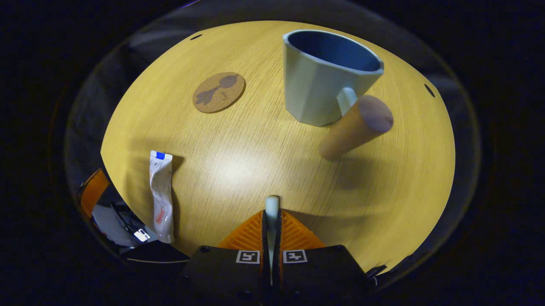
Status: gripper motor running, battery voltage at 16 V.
**Tell me: the wooden table at pixel column 238, row 169 or the round cork coaster at pixel column 219, row 91, which is nearer the camera?**
wooden table

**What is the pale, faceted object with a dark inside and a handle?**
It is a cup.

**For this image, determine the depth of the white toothpaste tube at pixel column 161, row 195. (in cm) Roughly is fine. Just the number.**
12

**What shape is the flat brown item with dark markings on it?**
It is round, like a disc.

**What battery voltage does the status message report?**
16 V

**I want to know how far the pale blue cup at pixel column 324, row 84 is from the camera. (in cm) Roughly is fine. Just the number.**
7

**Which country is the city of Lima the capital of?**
Lima is the capital of Peru.

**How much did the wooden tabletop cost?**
I can't tell its price from the photo.

